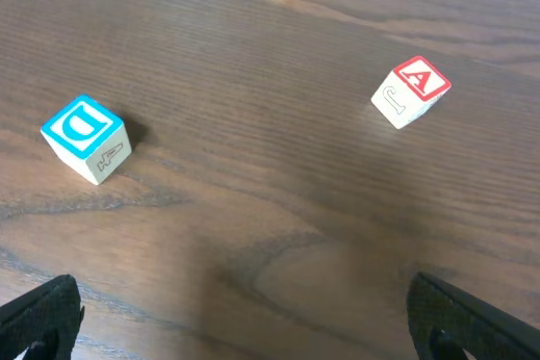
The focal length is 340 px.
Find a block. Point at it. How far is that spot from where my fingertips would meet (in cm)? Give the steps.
Where the fingertips would meet: at (237, 301), depth ≈ 9.5 cm
Block: at (85, 135), depth ≈ 16.5 cm
Ahead = object depth - fingertip depth = 16.5 - 9.5 = 7.0 cm
Right of the fingertips ≈ -7.5 cm
Down from the fingertips ≈ -5.5 cm
Total distance = √(ahead² + right² + down²) = √(7.0² + (-7.5)² + (-5.5)²) = 11.6 cm
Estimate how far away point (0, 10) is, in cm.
23.1
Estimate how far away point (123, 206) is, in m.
0.183
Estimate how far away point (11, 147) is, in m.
0.190
